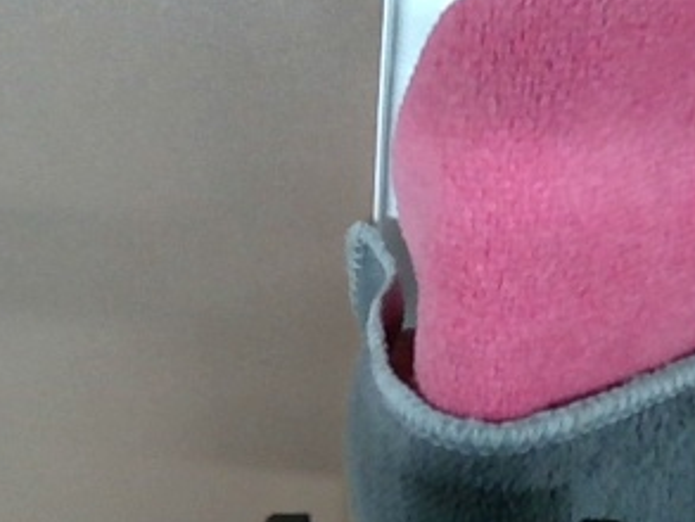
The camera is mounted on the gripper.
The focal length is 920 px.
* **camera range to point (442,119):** 14.5cm
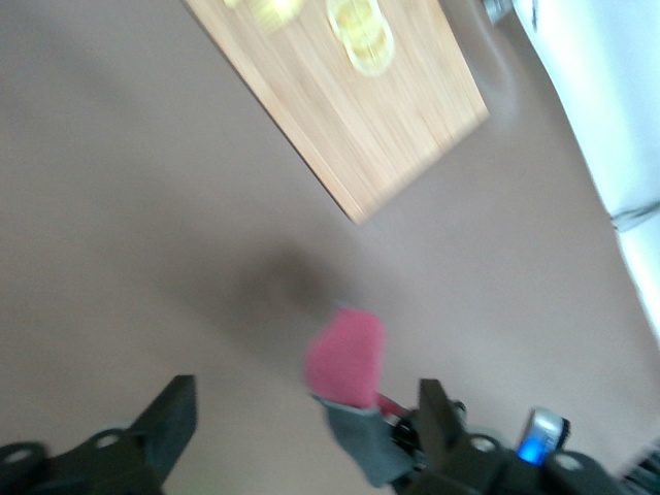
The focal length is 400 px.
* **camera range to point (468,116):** 54.3cm
